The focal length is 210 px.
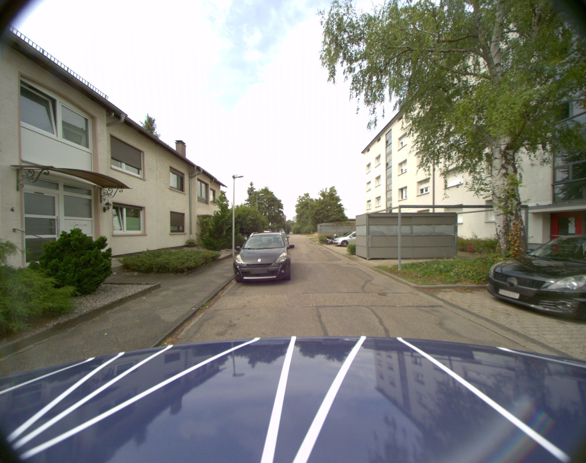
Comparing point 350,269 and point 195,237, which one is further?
point 195,237

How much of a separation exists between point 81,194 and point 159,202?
4.45m

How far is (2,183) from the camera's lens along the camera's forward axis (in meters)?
4.77

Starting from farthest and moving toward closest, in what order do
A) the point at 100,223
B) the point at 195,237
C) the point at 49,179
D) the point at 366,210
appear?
the point at 366,210 > the point at 195,237 > the point at 100,223 > the point at 49,179

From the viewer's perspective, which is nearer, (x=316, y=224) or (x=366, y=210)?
(x=316, y=224)

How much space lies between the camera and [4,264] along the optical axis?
9.29 feet

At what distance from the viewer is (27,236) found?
5.31 m

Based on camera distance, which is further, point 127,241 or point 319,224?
point 319,224

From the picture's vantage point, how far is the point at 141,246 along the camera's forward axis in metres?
10.1

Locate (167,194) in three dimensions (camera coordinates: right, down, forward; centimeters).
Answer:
(-756, -235, 1226)

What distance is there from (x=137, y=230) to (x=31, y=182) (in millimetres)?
5085

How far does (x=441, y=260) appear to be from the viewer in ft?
34.4

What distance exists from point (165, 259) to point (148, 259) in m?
0.66

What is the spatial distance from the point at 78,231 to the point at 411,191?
23.3m

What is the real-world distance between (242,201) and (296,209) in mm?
36711

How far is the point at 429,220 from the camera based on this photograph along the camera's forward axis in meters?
10.0

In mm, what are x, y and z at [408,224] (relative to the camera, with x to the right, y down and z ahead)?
(5571, -471, 10008)

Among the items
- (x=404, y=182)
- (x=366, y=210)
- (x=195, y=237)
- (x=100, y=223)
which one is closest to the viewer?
(x=100, y=223)

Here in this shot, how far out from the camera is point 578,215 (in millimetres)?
8838

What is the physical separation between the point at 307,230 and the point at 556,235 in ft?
122

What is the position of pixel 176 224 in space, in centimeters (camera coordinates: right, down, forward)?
(-752, -62, 1314)

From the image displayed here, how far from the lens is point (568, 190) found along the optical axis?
982 centimetres

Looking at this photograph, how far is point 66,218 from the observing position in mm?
6758
